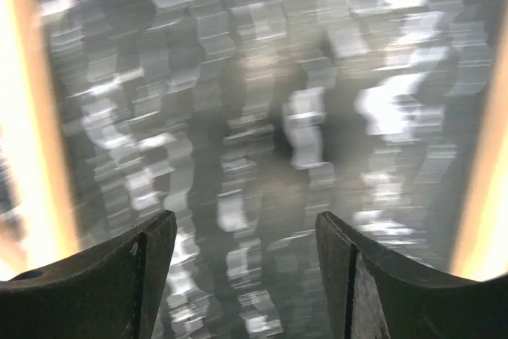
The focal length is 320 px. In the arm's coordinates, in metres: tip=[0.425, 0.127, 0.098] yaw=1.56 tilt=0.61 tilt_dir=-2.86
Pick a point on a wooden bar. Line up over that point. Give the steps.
Wooden bar: at (2, 19)
Going straight down, the gripper lands at: (271, 171)
Offset right in the image ~ -0.181 m
Offset up in the image ~ 0.102 m
Image right, in the arm's axes = (cos(yaw), sin(yaw)) = (cos(1.56), sin(1.56)) = (0.011, 1.000)
Image up, in the arm's axes = (-sin(yaw), cos(yaw)) = (-1.000, 0.011)
Move = offset right * image right + offset up * image up = -0.181 * (0.011, 1.000) + 0.102 * (-1.000, 0.011) = (-0.104, -0.180) m
Target = tip + move = (0.425, 0.127) + (-0.104, -0.180) = (0.321, -0.053) m
Distance to move = sqrt((-0.104)**2 + (-0.180)**2) = 0.208 m
Already lined up (within 0.02 m)? 0.208 >= 0.02, so no
